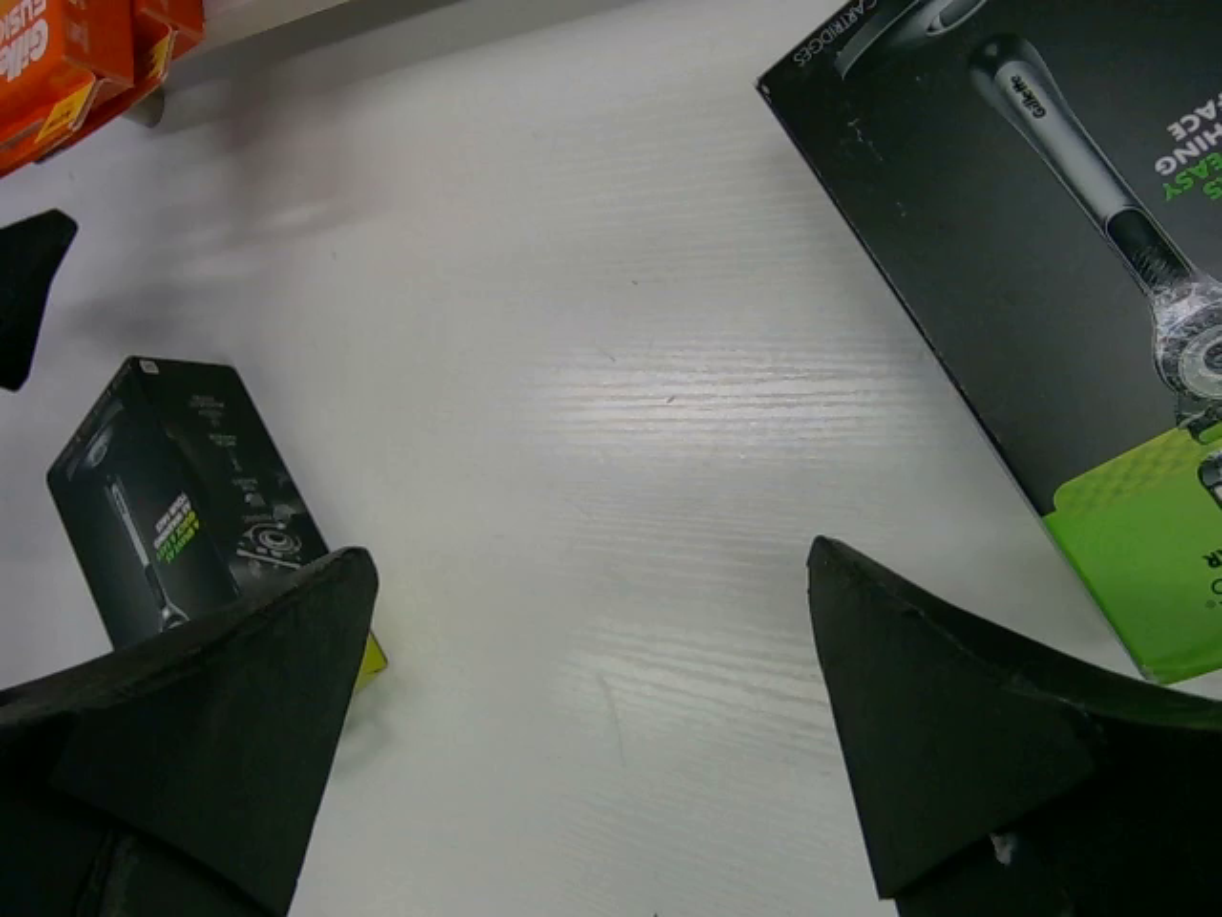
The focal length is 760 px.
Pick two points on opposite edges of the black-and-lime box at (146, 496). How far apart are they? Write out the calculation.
Actual size ~ 10.8 cm
Endpoints: (67, 531), (272, 443)
Size in pixels = sqrt((272 - 67)**2 + (531 - 443)**2) = 223 px
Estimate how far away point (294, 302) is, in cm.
37.0
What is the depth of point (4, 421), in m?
0.501
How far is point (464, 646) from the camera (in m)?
0.324
